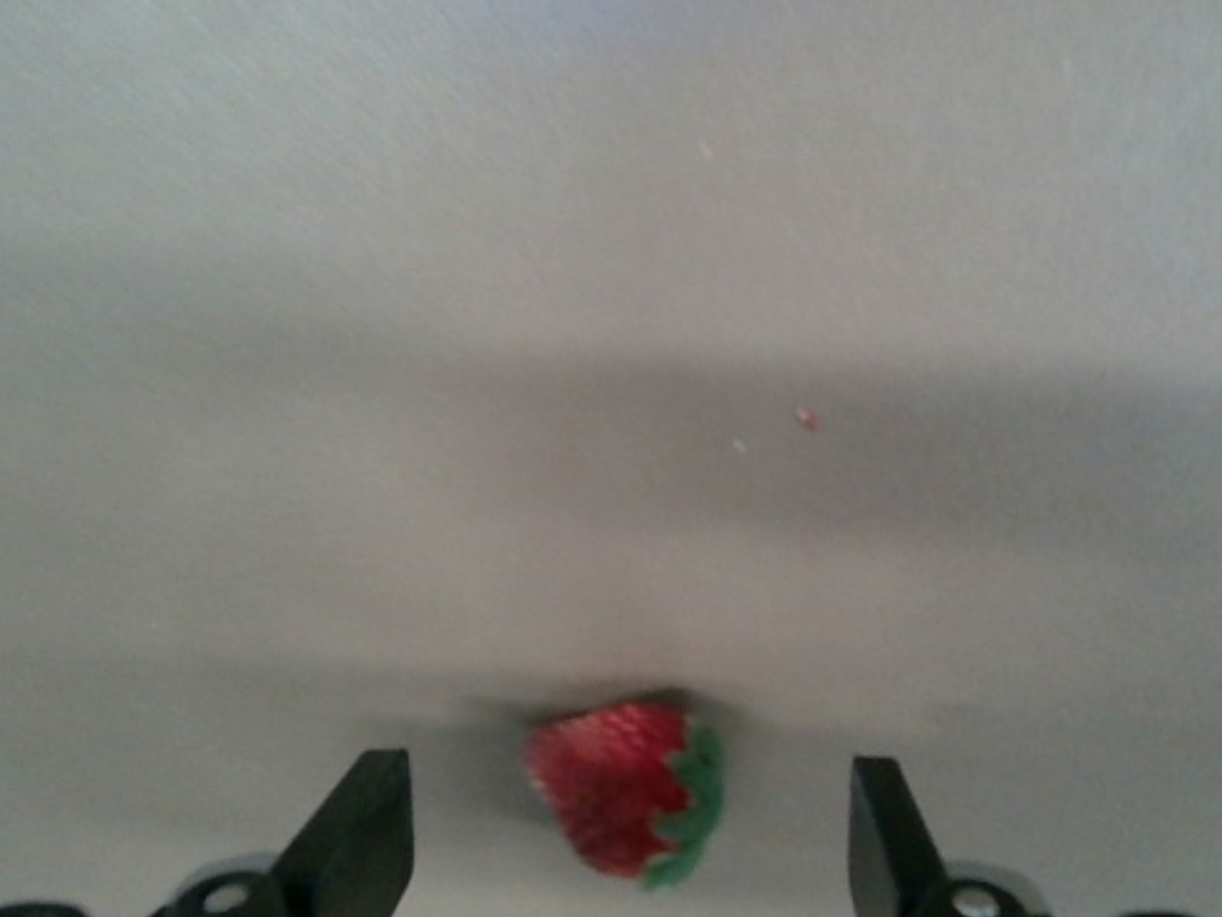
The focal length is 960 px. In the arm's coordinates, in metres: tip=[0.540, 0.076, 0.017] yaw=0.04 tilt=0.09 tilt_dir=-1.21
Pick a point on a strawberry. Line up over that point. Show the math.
Strawberry: at (625, 774)
Going straight down, the gripper lands at: (637, 784)
Gap right in the picture ≈ -0.002 m
Gap up in the picture ≈ 0.001 m
Picture right, in the arm's axes = (cos(yaw), sin(yaw)) = (cos(0.04), sin(0.04)) = (0.999, 0.040)
Picture up, in the arm's axes = (-sin(yaw), cos(yaw)) = (-0.040, 0.999)
Move = gap right × picture right + gap up × picture up = -0.002 × (0.999, 0.040) + 0.001 × (-0.040, 0.999) = (-0.002, 0.001) m
Target = tip + move = (0.540, 0.076) + (-0.002, 0.001) = (0.538, 0.077) m
Length of the move = √((-0.002)² + 0.001²) = 0.002 m
Already lined up (within 0.02 m)? 0.002 < 0.02, so yes
